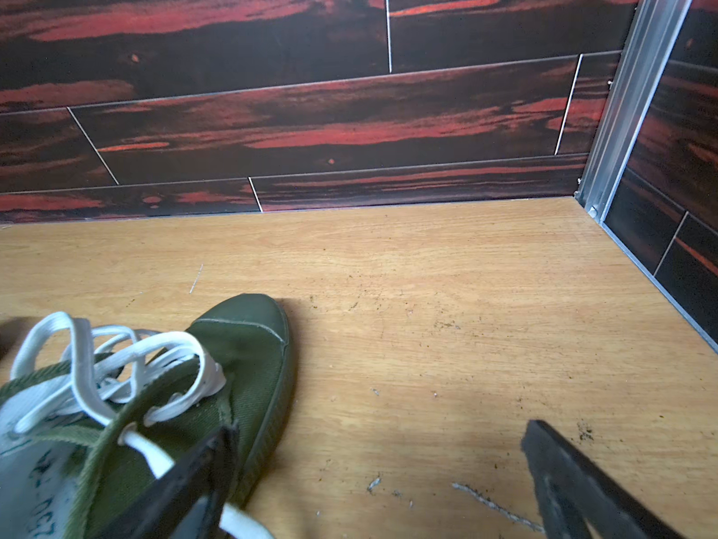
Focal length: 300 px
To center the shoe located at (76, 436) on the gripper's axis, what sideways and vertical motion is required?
Left by 13.9 cm; down by 4.2 cm
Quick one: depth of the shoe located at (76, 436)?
About 14.1 cm
